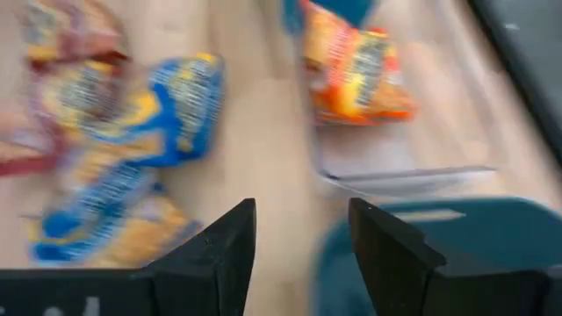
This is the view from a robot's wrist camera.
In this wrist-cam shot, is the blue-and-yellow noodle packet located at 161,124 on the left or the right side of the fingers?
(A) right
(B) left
(B)
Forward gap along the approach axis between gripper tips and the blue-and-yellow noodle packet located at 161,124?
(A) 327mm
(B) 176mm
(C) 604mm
(B)
